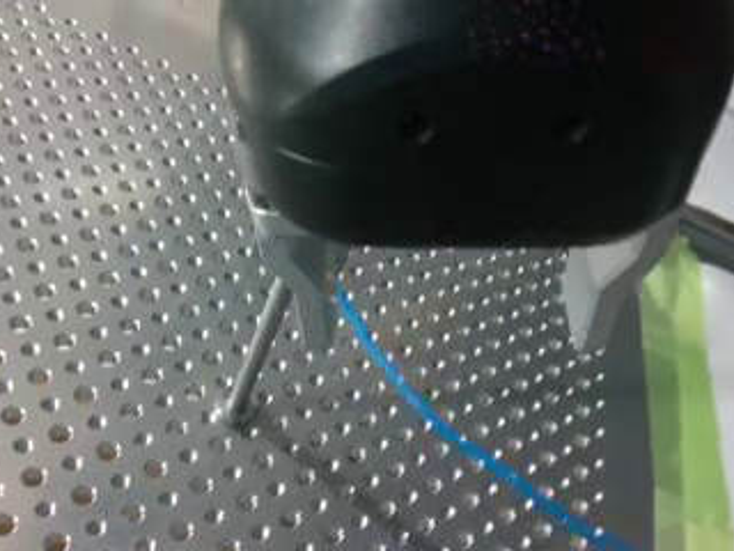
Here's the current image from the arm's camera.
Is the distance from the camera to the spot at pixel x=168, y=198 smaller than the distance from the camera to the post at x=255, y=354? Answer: No
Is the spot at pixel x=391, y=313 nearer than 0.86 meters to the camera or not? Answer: Yes
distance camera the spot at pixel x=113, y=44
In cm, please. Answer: 45.1 centimeters
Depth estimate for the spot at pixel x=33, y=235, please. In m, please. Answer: 0.345 meters
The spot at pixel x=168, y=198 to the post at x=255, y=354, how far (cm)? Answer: 14.2 centimeters
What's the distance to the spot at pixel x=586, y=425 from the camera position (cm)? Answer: 38.5 centimeters
